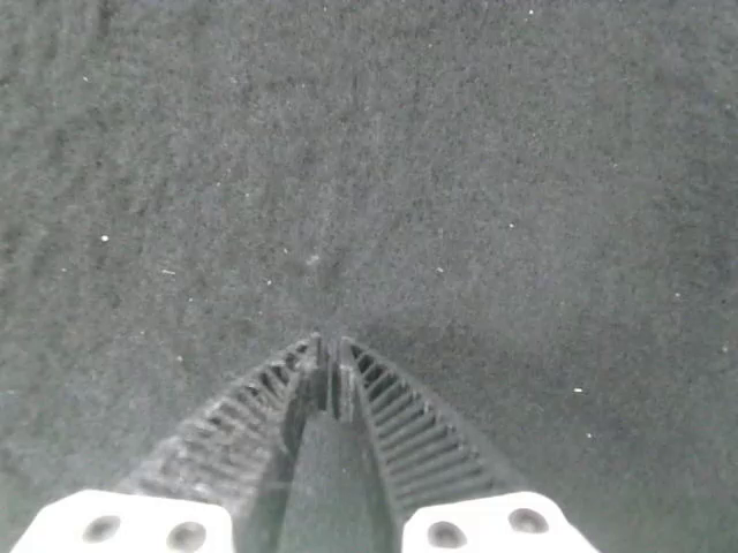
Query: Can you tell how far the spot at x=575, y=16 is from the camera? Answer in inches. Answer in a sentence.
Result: The estimated depth of the spot at x=575, y=16 from the camera is 6.7 in.
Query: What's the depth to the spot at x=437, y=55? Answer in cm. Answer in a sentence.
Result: The spot at x=437, y=55 lies at roughly 16.9 cm from the camera.
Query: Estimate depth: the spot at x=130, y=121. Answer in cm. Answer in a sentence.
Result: The spot at x=130, y=121 is at a depth of 16.7 cm.
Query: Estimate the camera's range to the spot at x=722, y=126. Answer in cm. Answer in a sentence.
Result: The depth of the spot at x=722, y=126 is 16.6 cm.
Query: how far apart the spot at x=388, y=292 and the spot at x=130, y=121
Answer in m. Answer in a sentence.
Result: From the spot at x=388, y=292 to the spot at x=130, y=121 it is 0.098 m.
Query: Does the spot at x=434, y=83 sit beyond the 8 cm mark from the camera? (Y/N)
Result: Y
